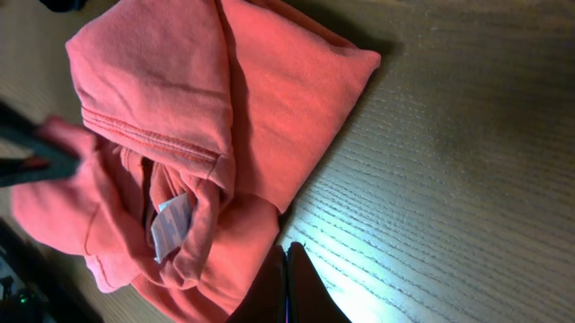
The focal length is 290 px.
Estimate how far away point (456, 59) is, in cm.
15.5
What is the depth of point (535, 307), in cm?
14.5
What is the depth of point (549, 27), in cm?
13.6
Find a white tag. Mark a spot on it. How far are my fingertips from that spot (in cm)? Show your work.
Where the fingertips would meet: at (284, 267), depth ~ 9.5 cm
White tag: at (171, 223), depth ~ 17.6 cm
Ahead = object depth - fingertip depth = 17.6 - 9.5 = 8.1 cm
Right of the fingertips ~ -6.9 cm
Down from the fingertips ~ 0.4 cm
Straight-line distance = sqrt(ahead**2 + right**2 + down**2) = sqrt(8.1**2 + (-6.9)**2 + 0.4**2) = 10.6 cm
